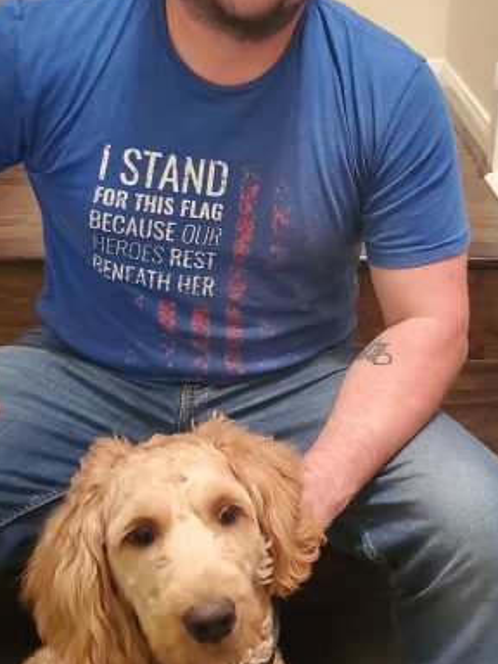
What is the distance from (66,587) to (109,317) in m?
0.48

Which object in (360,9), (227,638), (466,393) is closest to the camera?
(227,638)

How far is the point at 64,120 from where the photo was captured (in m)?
1.38

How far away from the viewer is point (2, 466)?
1.34 meters

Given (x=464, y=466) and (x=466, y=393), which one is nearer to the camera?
(x=464, y=466)

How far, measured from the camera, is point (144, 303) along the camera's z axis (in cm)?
141

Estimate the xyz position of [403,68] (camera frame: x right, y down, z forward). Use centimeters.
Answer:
(20, -34, 137)

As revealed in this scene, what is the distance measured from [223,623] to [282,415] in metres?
0.48

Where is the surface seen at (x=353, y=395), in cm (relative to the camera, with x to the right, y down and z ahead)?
(13, 7, 132)

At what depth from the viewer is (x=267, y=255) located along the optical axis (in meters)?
1.37

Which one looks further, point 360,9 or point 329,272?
point 360,9

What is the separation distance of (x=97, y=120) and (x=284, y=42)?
0.26 metres

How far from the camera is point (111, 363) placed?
4.76 ft

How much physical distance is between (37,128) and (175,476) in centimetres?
57

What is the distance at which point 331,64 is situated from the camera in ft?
4.49

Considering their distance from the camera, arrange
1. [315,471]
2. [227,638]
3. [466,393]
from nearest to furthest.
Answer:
[227,638] → [315,471] → [466,393]

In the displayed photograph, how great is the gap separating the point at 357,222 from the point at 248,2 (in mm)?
315

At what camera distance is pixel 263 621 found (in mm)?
1090

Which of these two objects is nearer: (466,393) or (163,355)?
(163,355)

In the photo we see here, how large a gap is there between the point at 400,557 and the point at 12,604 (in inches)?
25.2

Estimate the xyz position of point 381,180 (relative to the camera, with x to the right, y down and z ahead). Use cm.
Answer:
(17, -19, 136)

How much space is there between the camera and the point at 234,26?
1.30 metres

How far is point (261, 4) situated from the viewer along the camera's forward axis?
1.27m
